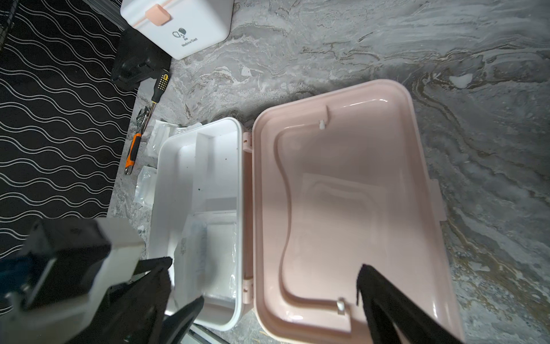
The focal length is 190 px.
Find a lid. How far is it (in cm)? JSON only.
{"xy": [348, 208], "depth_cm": 19.7}
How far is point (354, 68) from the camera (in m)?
0.31
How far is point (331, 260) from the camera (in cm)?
19.0
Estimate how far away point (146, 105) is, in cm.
60.5
